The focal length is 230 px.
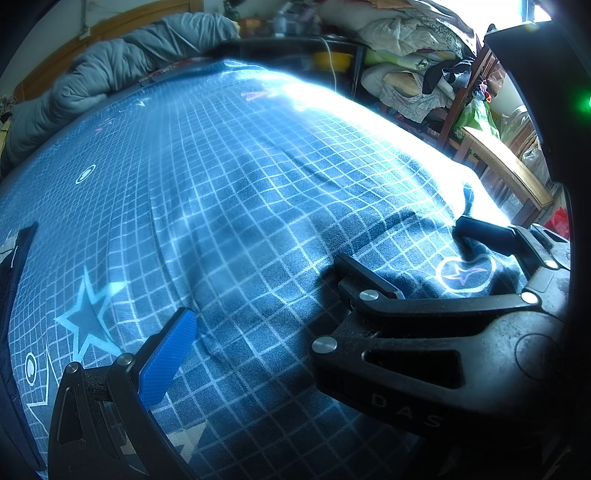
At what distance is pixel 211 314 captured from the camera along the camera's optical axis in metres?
0.100

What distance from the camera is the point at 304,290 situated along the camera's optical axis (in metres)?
0.102

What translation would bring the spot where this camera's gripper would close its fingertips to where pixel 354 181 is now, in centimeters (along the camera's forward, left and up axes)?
(0.7, -3.9, 7.6)

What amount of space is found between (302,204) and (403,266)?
6.4 cm

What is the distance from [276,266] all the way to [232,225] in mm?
37

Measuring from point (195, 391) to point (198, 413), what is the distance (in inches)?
0.42

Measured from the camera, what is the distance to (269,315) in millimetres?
97

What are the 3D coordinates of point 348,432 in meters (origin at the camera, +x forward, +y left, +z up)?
(0.070, -0.023, -0.079)

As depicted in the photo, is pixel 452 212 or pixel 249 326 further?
pixel 452 212

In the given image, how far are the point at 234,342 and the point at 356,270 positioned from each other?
0.062 metres

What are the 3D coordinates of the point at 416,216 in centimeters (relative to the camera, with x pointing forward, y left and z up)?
(11.9, -7.2, 1.8)

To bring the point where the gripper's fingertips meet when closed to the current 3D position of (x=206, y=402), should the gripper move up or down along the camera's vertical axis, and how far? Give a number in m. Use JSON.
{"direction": "down", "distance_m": 0.034}

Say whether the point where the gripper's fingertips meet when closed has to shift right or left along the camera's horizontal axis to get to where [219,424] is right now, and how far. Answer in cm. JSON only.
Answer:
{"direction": "left", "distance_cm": 3.2}

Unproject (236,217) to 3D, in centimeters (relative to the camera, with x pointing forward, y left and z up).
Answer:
(12.7, 3.3, 1.6)

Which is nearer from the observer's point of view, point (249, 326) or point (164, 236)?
point (249, 326)

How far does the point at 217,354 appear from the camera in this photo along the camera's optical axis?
9.1 cm

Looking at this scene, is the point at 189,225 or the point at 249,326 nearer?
the point at 249,326

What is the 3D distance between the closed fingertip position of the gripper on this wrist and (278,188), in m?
0.071

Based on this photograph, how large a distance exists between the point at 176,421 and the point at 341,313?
0.093 meters

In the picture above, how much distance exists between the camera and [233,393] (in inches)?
3.18

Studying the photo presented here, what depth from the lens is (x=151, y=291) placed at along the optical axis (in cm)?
10.9

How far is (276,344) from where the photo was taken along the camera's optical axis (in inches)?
3.62

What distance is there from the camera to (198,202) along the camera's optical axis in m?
0.136

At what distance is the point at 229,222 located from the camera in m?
0.126

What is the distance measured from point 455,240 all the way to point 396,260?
0.046 meters
